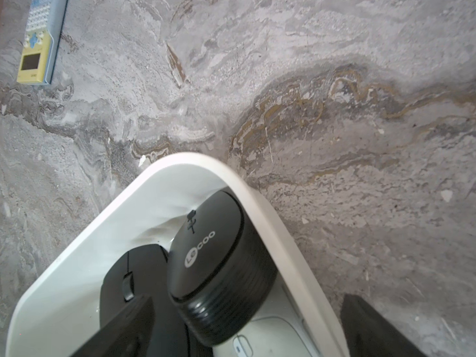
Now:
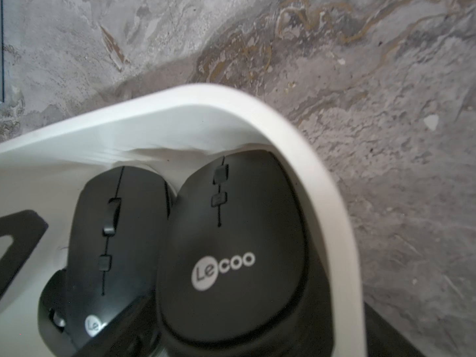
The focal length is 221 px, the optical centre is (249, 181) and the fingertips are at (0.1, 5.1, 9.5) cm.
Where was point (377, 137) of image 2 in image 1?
[401, 197]
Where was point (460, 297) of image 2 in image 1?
[452, 337]
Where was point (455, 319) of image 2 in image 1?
[446, 354]
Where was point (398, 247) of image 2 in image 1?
[407, 288]
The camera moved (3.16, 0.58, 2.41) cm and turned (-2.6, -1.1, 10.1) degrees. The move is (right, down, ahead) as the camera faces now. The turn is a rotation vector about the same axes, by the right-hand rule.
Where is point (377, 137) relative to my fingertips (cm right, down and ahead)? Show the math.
Match in image 1: (401, 197)
Lens distortion: small
Without the rotation = (401, 197) rotated by (2.6, 1.1, -10.1) degrees = (407, 160)
Shift in x = 407 - 377 = 30 px
Pixels from centre = 407 - 249 = 158 px
Depth = (focal length * move right - pixels from centre * move ahead) / shift = (221 * 3.16 - 158 * 2.41) / 30 = (698.36 - 380.78) / 30 = 317.58 / 30 = 10.6 cm
Right of the camera = (x - centre x) * depth / focal length = (377 - 249) * 10.6 / 221 = 6.1 cm
Down from the camera = (y - centre y) * depth / focal length = (137 - 181) * 10.6 / 221 = -2.1 cm
Offset = (right, down, depth) - fingertips = (6.1, -2.1, 10.6) - (0.1, 5.1, 9.5) = (6.0, -7.2, 1.1) cm
If I closed now, would that point be between the fingertips? no
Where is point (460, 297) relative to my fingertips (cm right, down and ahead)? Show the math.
Match in image 1: (452, 337)
Lens distortion: small, but non-square pixels can throw off triangulation
Depth ~ 8.9 cm
Right of the camera ~ 8.6 cm
Down from the camera ~ 4.4 cm
Offset = (right, down, depth) - fingertips = (8.6, 4.4, 8.9) - (0.1, 5.1, 9.5) = (8.5, -0.7, -0.6) cm
If I closed now, would that point be between the fingertips? no
